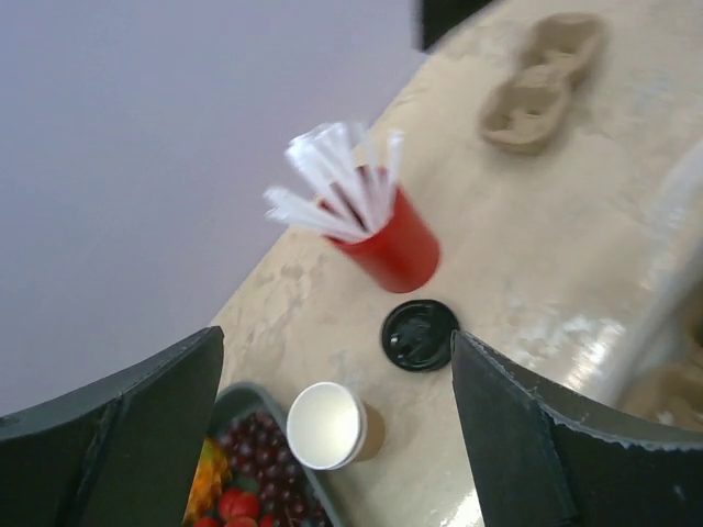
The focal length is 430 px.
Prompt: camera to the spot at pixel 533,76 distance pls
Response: 565 millimetres

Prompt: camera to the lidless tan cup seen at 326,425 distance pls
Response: 449 millimetres

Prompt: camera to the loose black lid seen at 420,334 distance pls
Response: 524 millimetres

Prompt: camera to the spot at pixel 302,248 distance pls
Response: 710 millimetres

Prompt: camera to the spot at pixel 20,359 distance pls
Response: 569 millimetres

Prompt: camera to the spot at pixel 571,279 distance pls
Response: 496 millimetres

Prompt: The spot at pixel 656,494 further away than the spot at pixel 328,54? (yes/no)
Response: no

